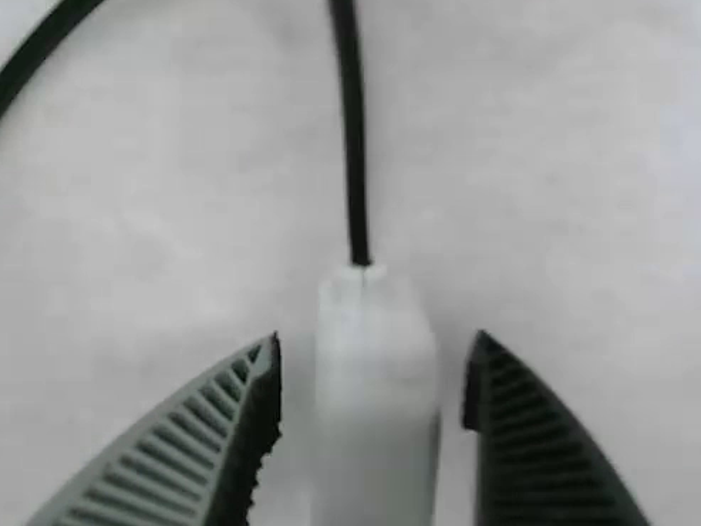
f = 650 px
Seen from the camera, the spot at pixel [243, 216] lies at a depth of 10.9 centimeters.
The spot at pixel [459, 256] is at a depth of 11.6 centimeters.
The distance between the lens and the spot at pixel [566, 361] is 13.1 centimeters.
